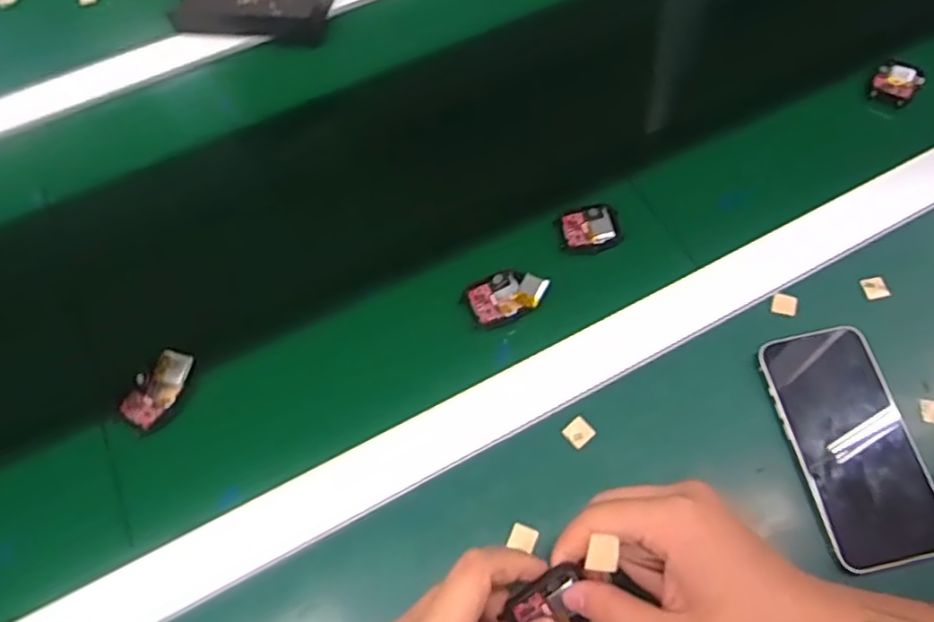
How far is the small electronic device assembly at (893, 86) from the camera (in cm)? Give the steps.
Edge pixels: (872, 75), (919, 90)
True size: about 4.1 cm
Apparent size = sqrt((919 - 872)^2 + (90 - 75)^2) = 49 px
Focal length: about 650 px
Depth = focal length * true size / apparent size = 650 * 4.1 / 49 = 54.4 cm
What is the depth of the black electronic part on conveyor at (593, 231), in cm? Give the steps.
Edge pixels: (560, 237), (619, 223)
True size: about 4.5 cm
Apparent size = sqrt((619 - 560)^2 + (237 - 223)^2) = 61 px
Depth = focal length * true size / apparent size = 650 * 4.5 / 61 = 48.0 cm
